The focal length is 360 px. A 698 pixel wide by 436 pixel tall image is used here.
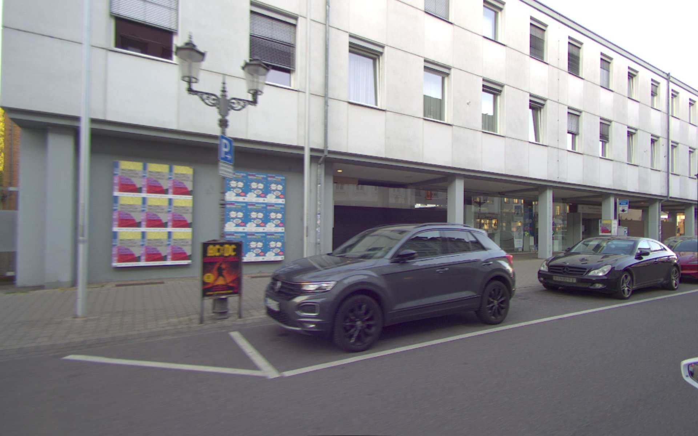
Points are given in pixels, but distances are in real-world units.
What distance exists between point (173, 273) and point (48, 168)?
3566 mm

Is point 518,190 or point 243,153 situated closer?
point 243,153

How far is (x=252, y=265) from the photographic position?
1069 cm

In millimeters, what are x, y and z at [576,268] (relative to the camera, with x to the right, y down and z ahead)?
(5199, 1065, 8300)

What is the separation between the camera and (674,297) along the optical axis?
800 centimetres

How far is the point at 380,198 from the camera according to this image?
1617 centimetres

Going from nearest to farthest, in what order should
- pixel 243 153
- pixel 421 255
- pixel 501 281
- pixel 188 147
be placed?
pixel 421 255
pixel 501 281
pixel 188 147
pixel 243 153

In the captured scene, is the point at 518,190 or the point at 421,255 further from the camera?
the point at 518,190

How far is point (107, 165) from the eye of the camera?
883 centimetres

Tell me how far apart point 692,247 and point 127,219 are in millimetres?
16938

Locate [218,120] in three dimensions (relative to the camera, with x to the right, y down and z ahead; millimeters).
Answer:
(-2216, -1595, 5941)

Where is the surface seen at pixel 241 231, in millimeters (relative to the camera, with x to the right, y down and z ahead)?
(-3201, 294, 10381)

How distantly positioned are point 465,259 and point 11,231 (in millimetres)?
9913

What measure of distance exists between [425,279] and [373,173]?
10.3 meters

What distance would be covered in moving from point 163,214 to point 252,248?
8.24 ft

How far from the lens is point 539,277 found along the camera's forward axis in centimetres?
889

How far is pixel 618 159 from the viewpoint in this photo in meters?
21.0

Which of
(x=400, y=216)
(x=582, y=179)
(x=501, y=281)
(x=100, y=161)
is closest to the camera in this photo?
(x=501, y=281)

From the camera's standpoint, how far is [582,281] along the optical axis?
8.16m

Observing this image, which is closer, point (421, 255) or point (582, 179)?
point (421, 255)

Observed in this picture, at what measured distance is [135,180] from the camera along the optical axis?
901 centimetres

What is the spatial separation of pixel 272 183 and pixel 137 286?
14.6ft

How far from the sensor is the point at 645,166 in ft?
74.8
